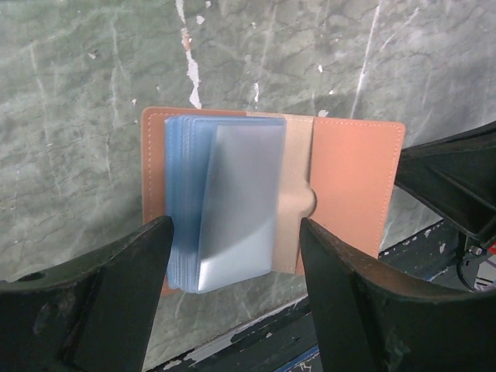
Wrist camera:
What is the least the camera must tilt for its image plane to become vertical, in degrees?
58

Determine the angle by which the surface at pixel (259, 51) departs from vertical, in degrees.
90

